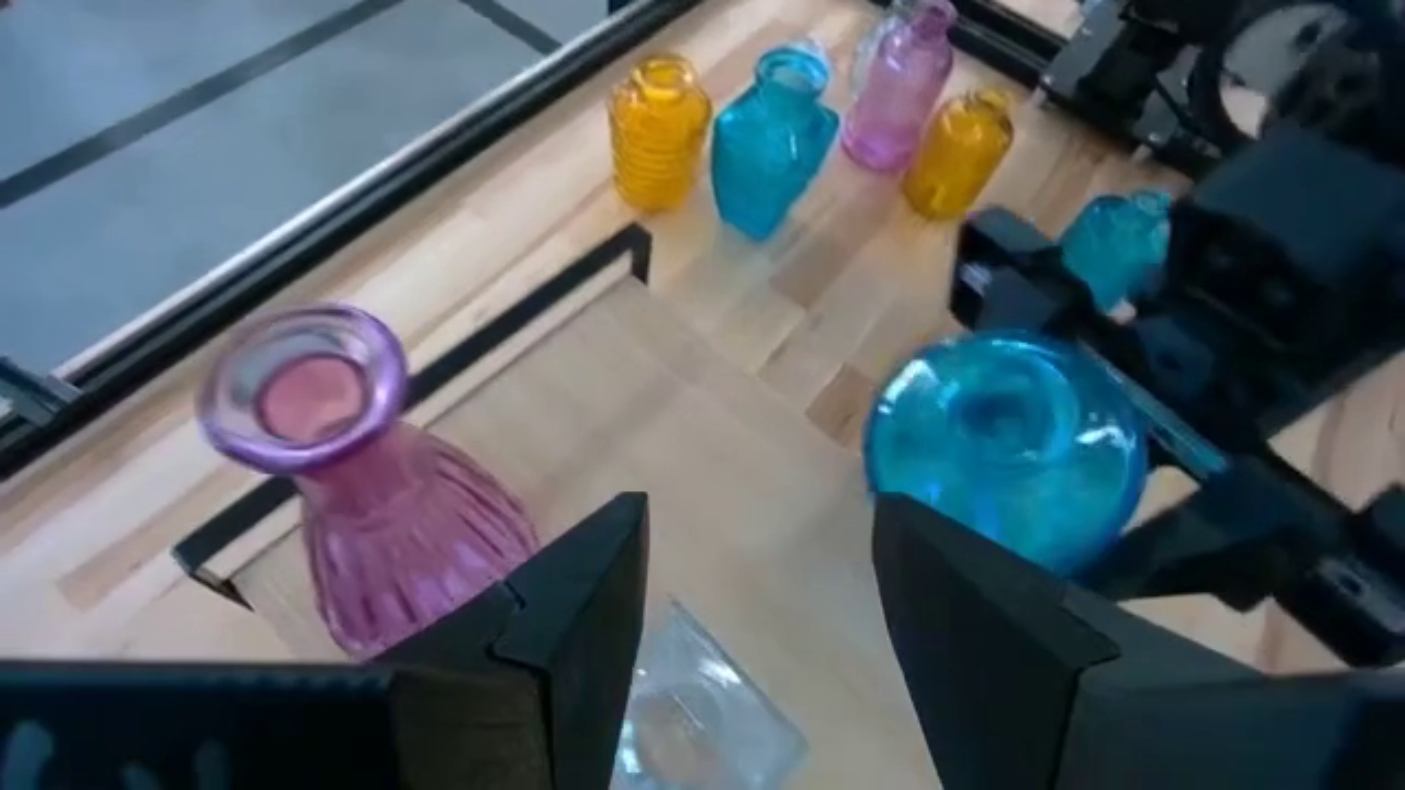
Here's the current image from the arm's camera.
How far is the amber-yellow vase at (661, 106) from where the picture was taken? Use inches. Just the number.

18.6

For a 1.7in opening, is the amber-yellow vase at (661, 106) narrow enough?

No

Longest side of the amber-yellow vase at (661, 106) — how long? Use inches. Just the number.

4.2

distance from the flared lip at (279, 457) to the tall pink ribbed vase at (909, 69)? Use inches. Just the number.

21.2

